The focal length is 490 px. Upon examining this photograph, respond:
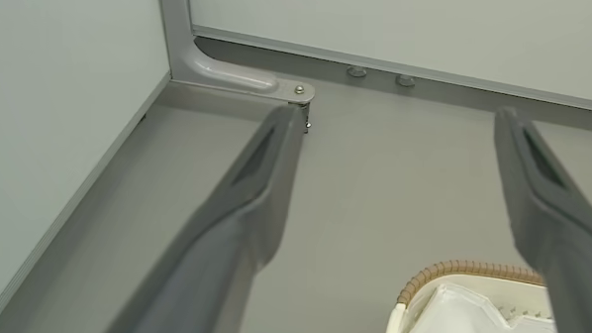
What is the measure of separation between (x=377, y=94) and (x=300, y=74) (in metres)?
0.145

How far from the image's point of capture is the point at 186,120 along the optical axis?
0.790 meters

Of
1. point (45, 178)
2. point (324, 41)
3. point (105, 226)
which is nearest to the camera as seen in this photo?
point (45, 178)

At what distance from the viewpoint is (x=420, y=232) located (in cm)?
65.9

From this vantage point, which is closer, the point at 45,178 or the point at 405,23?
the point at 45,178

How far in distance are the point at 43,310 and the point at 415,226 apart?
1.443 feet

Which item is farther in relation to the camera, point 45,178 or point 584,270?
point 45,178

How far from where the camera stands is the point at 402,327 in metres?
0.438

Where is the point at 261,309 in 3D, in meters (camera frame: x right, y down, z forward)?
(-0.035, 0.158, 0.586)

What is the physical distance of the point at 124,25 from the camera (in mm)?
580

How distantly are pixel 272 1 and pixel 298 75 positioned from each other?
159 mm

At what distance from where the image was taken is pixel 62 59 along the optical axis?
490 mm

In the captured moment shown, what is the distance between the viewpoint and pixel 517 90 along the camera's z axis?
0.773m

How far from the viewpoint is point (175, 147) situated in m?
0.751

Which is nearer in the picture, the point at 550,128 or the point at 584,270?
the point at 584,270

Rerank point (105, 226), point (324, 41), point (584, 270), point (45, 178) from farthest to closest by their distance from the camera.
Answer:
1. point (324, 41)
2. point (105, 226)
3. point (45, 178)
4. point (584, 270)

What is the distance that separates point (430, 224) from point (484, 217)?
0.280ft

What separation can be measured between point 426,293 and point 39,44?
41.0 cm

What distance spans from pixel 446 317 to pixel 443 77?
44.2 centimetres

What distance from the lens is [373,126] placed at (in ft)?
2.619

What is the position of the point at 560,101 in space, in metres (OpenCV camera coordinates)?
(0.454, -0.108, 0.767)

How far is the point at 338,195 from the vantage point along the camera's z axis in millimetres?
698

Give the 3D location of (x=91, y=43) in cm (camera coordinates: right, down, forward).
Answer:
(-20.9, -12.9, 52.5)
